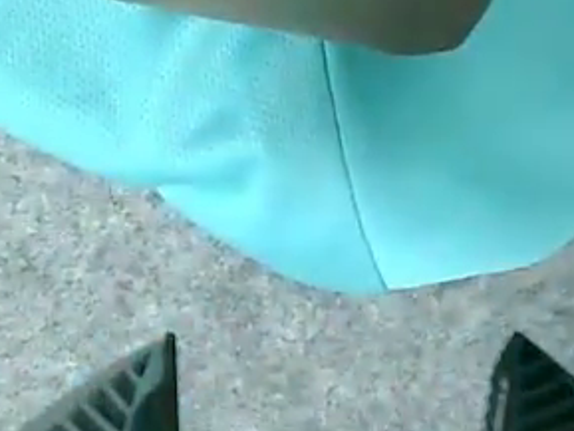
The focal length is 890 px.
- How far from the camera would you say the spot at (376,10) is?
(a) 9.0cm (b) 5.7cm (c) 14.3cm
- c
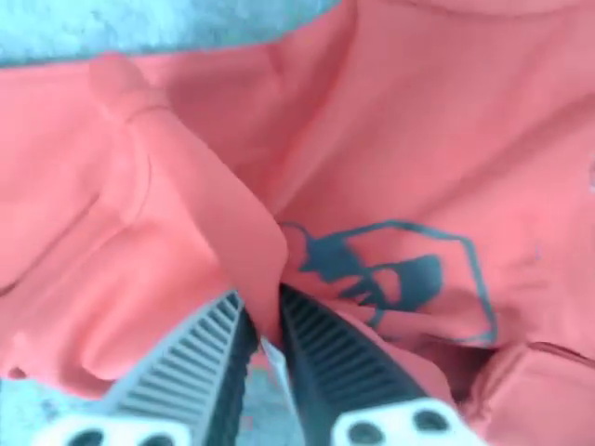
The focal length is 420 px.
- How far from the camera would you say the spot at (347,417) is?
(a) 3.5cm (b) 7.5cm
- b
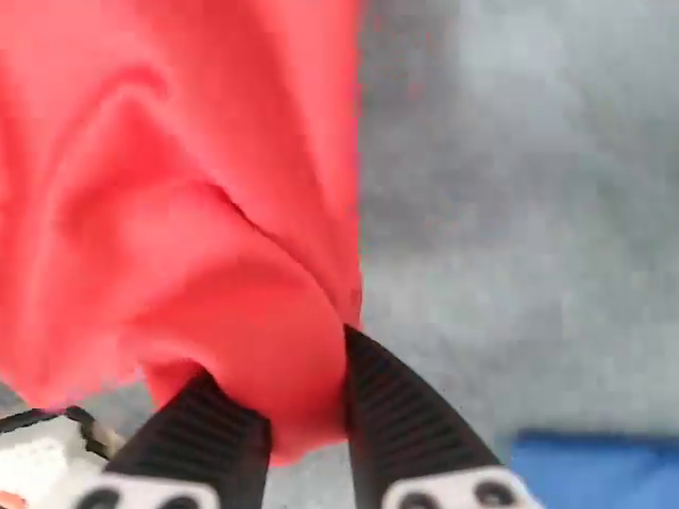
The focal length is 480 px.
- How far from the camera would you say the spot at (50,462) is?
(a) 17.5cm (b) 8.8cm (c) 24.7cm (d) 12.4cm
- c
